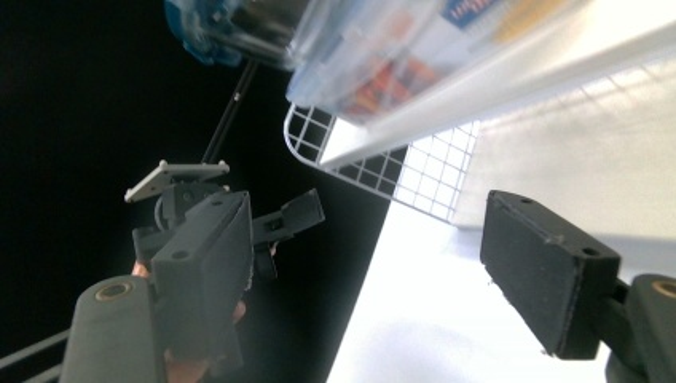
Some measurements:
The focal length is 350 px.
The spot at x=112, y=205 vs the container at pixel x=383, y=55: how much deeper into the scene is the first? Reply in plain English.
93.0 centimetres behind.
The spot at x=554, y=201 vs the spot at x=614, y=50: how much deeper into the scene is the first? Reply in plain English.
21.0 centimetres behind.
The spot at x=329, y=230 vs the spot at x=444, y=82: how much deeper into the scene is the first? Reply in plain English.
121.5 centimetres behind.
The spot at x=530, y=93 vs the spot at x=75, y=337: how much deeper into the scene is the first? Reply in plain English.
8.0 centimetres behind.
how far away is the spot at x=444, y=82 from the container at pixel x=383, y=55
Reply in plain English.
Roughly 3.7 centimetres.
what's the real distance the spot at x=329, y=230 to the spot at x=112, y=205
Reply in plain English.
It comes to 75.5 centimetres.
